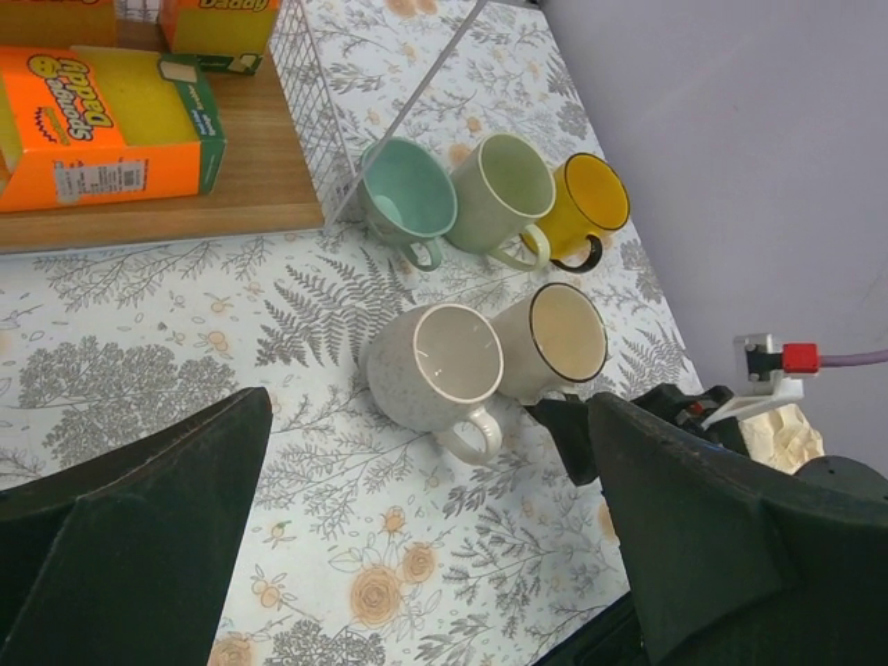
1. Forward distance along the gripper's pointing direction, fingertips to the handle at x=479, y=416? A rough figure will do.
About 13 cm along the axis.
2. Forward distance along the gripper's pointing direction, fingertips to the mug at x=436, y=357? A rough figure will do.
About 20 cm along the axis.
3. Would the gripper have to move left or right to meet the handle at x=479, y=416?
Right.
